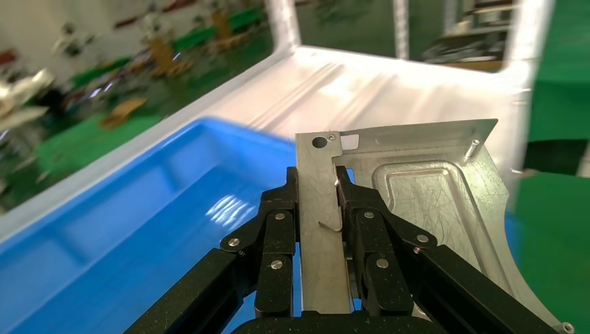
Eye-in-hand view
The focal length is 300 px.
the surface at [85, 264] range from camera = 35 centimeters
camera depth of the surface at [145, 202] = 38 centimeters
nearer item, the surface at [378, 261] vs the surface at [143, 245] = the surface at [378, 261]
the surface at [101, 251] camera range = 36 centimeters
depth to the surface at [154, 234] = 37 centimeters
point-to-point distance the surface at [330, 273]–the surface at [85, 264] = 34 centimeters
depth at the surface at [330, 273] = 12 centimeters
